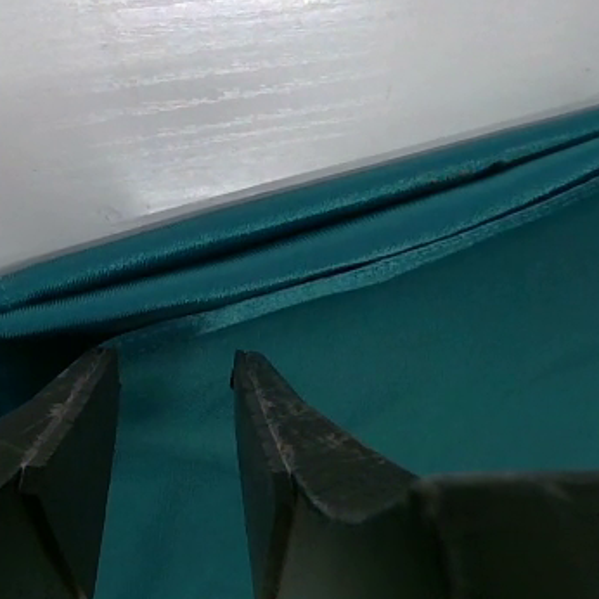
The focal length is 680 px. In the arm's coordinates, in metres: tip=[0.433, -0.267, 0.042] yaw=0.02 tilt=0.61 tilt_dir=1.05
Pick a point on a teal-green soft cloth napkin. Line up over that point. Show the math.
Teal-green soft cloth napkin: at (490, 303)
Going straight down, the gripper lands at: (151, 326)
Gap right in the picture ≈ 0.110 m
Gap up in the picture ≈ -0.012 m (measured in the arm's xy plane; from this camera angle, the point appears above the landing spot)
Picture right, in the arm's axes = (cos(yaw), sin(yaw)) = (cos(0.02), sin(0.02)) = (1.000, 0.020)
Picture up, in the arm's axes = (-sin(yaw), cos(yaw)) = (-0.020, 1.000)
Move = gap right × picture right + gap up × picture up = 0.110 × (1.000, 0.020) + (-0.012) × (-0.020, 1.000) = (0.110, -0.010) m
Target = tip + move = (0.433, -0.267) + (0.110, -0.010) = (0.543, -0.277) m
Length of the move = √(0.110² + (-0.010)²) = 0.110 m
Lined up before the move (within 0.02 m)? 0.110 ≥ 0.02, so no
